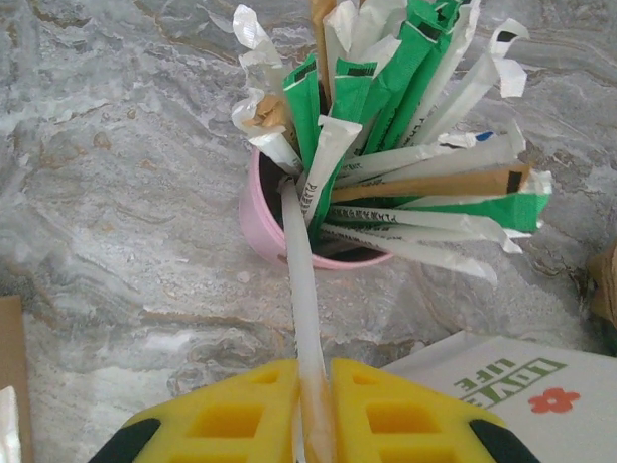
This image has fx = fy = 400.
[INFO] the surface at x=306, y=117-to-surface at x=55, y=10 depth gap: 18 cm
[INFO] farther object (the surface at x=606, y=301 | the surface at x=315, y=18): the surface at x=606, y=301
[INFO] depth to the surface at x=454, y=4: 16 cm
[INFO] lens-to-surface at x=438, y=403 distance: 7 cm
[INFO] the surface at x=449, y=420 camera depth: 6 cm
[INFO] distance from the surface at x=449, y=420 to the surface at x=454, y=4: 17 cm
